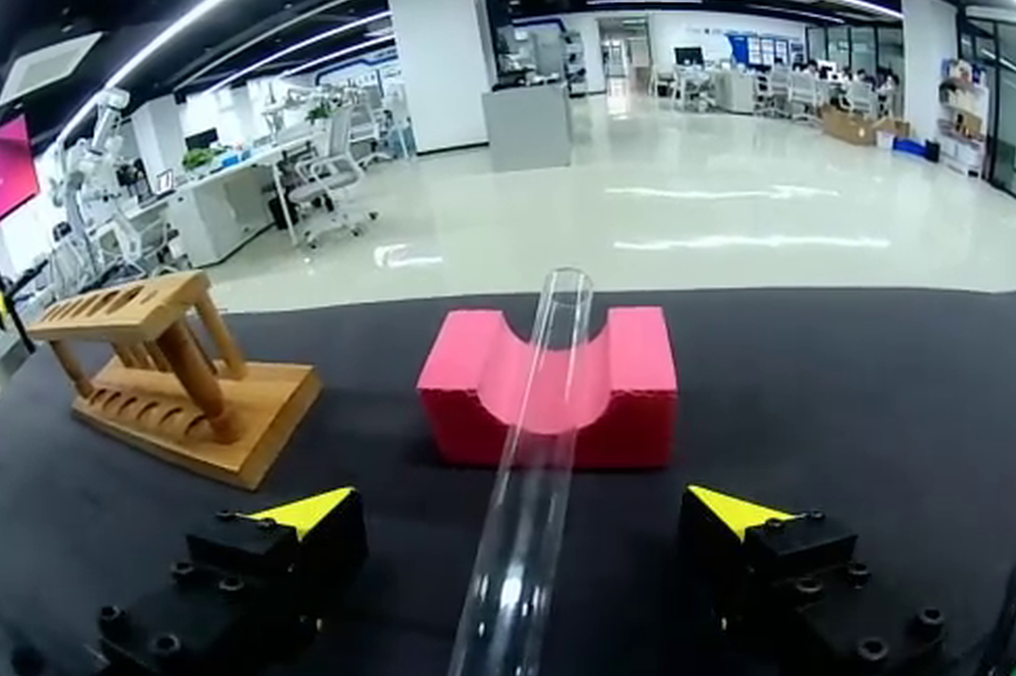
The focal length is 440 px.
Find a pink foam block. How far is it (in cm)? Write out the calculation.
Location: (470, 387)
Opposite edges: (420, 392), (675, 386)
Span in pixels = √((675 - 420)² + (392 - 386)²) = 255 px
Actual span ≈ 7.8 cm
Distance from the camera = focal length · actual span / span in pixels = 440 · 7.8 / 255 = 13.5 cm
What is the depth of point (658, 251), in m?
2.116
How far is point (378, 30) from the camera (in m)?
4.678
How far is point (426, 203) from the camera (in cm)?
318.0
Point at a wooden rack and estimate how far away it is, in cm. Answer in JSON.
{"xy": [220, 416], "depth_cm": 14.6}
